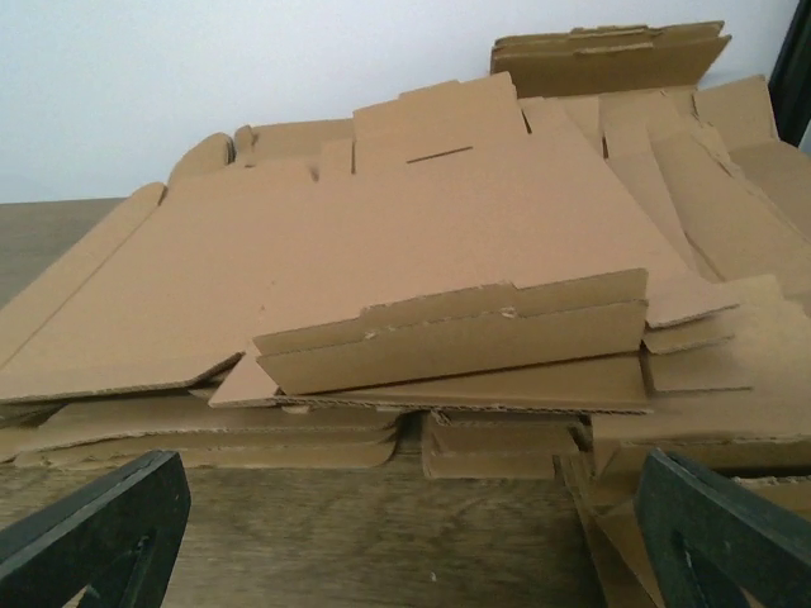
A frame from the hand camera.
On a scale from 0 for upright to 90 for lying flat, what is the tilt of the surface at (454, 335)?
5°.

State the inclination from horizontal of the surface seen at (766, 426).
3°.

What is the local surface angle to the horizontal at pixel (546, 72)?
69°.

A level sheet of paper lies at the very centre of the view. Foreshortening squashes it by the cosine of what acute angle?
51°.

